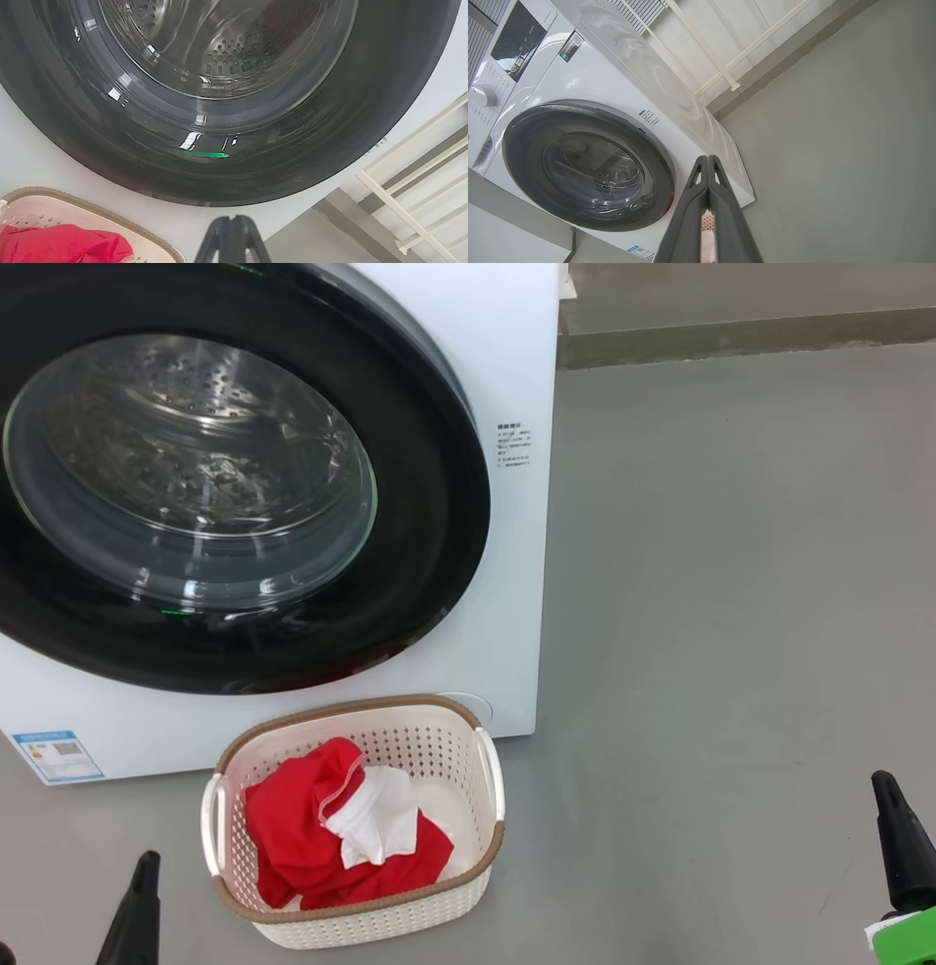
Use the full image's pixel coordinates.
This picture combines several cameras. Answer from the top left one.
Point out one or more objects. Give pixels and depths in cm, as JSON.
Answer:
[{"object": "door", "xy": [383, 98], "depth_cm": 40.1}]

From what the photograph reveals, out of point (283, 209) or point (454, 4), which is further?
point (283, 209)

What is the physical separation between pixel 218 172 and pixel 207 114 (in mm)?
79

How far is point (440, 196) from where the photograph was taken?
5.320 ft

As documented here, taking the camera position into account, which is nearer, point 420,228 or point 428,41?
point 428,41

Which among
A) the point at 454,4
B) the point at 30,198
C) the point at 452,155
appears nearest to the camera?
the point at 454,4

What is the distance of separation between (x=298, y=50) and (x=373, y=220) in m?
1.63

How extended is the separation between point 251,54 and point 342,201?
1.39 meters

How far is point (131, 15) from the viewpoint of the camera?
0.44 meters

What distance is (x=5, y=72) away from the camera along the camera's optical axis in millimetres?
382

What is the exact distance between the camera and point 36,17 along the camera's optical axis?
36.2 cm

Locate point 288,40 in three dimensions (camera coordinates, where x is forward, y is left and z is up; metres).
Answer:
(0.425, -0.064, 0.105)

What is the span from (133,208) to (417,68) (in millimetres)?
416

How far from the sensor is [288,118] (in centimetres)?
43.2

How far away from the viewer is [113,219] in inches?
20.38

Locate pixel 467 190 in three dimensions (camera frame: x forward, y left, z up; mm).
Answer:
(1611, -1084, -273)

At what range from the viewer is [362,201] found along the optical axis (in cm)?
183.2

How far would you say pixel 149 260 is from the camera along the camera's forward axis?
0.55m
